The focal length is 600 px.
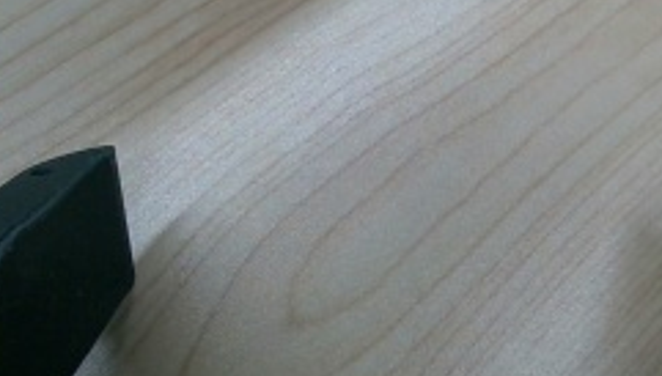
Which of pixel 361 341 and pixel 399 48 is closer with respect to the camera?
pixel 361 341

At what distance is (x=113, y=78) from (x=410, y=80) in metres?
0.059

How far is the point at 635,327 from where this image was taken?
9.7cm

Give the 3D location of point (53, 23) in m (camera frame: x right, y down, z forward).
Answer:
(-0.057, -0.034, 0.126)

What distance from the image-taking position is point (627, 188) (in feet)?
0.350

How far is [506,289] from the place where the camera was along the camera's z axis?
101 millimetres

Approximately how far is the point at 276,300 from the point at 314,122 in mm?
35

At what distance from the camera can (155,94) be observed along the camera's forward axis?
4.66 inches

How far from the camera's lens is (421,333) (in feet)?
0.323

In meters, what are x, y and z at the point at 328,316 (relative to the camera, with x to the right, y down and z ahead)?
(0.000, 0.021, 0.100)

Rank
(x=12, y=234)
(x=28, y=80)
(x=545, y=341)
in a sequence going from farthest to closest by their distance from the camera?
(x=28, y=80), (x=545, y=341), (x=12, y=234)

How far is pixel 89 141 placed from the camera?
11.5 cm

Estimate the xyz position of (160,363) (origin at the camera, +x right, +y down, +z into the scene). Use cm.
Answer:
(-2.7, 2.8, 9.9)

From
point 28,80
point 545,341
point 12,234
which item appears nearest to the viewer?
point 12,234

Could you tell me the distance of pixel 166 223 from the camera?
0.108 meters

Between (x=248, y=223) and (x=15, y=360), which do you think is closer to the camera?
(x=15, y=360)

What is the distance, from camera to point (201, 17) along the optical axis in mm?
125

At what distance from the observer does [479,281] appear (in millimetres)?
101

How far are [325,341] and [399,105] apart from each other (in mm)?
47

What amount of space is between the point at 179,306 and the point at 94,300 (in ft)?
0.080

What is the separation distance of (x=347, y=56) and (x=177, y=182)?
1.64 inches

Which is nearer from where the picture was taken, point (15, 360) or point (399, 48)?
point (15, 360)
